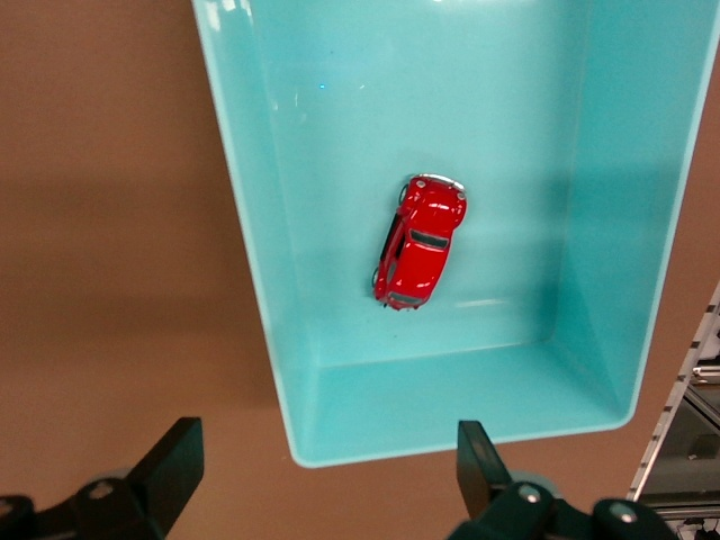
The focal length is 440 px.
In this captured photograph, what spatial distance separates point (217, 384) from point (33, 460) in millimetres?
198

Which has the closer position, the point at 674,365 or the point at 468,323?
the point at 468,323

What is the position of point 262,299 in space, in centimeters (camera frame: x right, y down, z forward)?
(-5.6, 1.6, 24.4)

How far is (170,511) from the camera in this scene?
0.125 m

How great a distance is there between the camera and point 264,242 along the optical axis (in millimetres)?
257

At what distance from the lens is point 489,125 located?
1.021ft

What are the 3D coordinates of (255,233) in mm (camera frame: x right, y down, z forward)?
(-58, -21, 238)

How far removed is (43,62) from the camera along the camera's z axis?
275 mm

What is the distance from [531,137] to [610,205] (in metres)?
0.073

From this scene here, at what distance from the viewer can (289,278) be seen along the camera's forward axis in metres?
0.322

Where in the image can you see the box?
(450, 422)

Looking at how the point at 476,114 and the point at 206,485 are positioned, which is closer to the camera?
the point at 476,114

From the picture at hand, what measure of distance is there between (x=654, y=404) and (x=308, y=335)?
35.8cm

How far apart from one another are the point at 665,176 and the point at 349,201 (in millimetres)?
198

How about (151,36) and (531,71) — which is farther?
(531,71)

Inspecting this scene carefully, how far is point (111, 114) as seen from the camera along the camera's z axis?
291mm

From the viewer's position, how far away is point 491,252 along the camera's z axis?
1.156 feet

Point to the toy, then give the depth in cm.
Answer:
(419, 241), 30.8 cm

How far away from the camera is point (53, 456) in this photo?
1.338 ft
